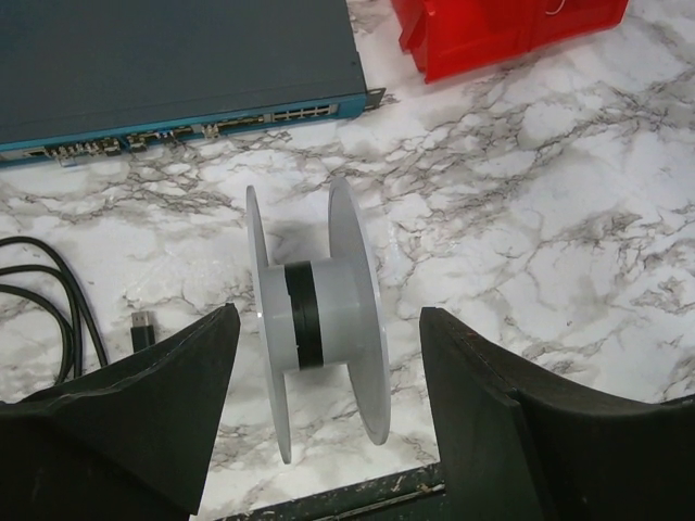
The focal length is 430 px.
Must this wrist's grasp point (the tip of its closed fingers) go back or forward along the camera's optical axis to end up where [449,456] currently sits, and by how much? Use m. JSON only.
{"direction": "back", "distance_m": 0.038}

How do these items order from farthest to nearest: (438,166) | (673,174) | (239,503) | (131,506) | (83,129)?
(673,174), (438,166), (239,503), (83,129), (131,506)

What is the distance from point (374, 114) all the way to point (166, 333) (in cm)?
30.4

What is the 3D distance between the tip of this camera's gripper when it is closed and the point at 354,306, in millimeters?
135

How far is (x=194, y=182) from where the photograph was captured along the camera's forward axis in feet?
1.370

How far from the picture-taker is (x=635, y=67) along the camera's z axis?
0.502 metres

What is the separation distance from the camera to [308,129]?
17.26 inches

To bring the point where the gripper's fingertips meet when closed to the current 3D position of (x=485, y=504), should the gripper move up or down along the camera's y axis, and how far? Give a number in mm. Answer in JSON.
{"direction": "down", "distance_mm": 29}

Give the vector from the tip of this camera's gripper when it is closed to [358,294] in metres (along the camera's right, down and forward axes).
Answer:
(0.012, 0.000, 0.128)

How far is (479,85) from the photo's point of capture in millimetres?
470

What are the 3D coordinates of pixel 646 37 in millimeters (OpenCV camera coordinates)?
(357, -275, 507)

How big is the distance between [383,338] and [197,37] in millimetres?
333

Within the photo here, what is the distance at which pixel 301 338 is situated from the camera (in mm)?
283

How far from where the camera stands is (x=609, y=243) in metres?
0.476

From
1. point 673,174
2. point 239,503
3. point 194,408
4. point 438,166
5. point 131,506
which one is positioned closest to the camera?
point 131,506

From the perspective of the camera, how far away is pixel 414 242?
44.4 centimetres

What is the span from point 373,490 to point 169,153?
15.26 inches

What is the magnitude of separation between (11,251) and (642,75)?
2.311 feet

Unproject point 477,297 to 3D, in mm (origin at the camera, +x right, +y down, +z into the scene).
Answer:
(134, 34, 449)

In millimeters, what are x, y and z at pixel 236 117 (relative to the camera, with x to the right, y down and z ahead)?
(-106, -137, 391)

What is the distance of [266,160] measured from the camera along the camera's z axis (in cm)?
43.0

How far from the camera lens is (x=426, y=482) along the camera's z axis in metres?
0.426

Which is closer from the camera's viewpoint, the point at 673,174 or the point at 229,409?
the point at 229,409

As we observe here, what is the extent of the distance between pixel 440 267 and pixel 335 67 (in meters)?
0.223

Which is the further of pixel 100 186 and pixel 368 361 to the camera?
pixel 100 186

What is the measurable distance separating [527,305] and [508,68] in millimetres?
267

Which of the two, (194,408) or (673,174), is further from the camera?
(673,174)
